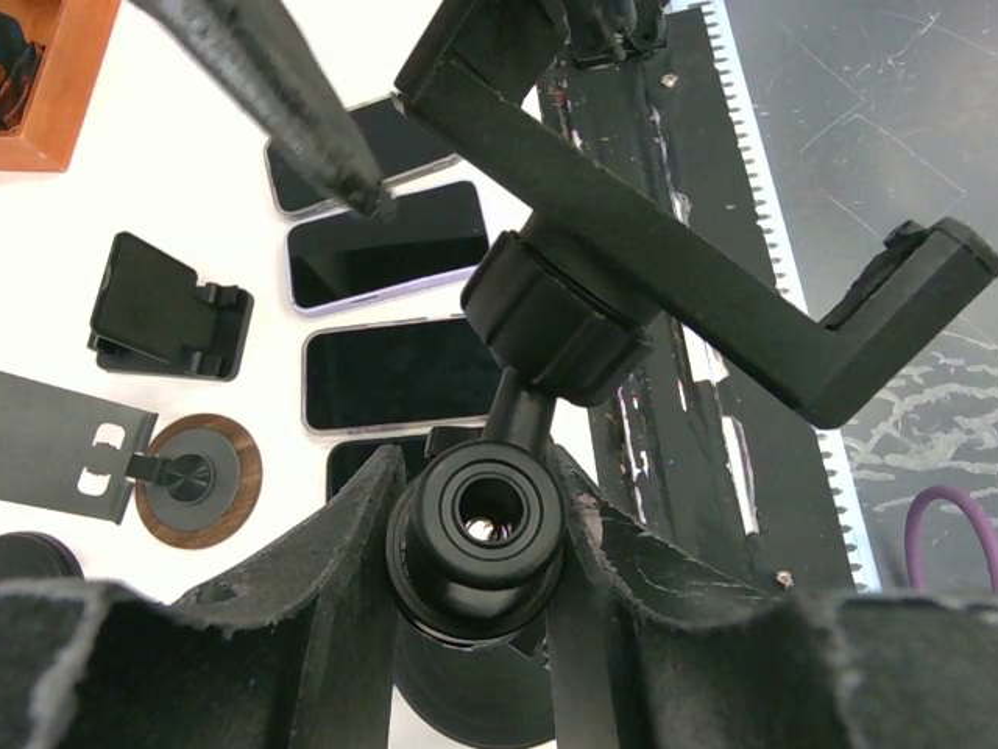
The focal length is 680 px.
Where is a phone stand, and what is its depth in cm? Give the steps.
Pixel: (170, 323)
Edges: (98, 296), (246, 337)
Size in the image = √((246 - 98)² + (337 - 296)²) = 154 px
Real size ≈ 10.4 cm
Depth = focal length × real size / size in the image = 680 × 10.4 / 154 = 45.9 cm
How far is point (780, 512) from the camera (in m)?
0.398
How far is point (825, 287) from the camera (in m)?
0.431
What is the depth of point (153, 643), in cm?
3.3
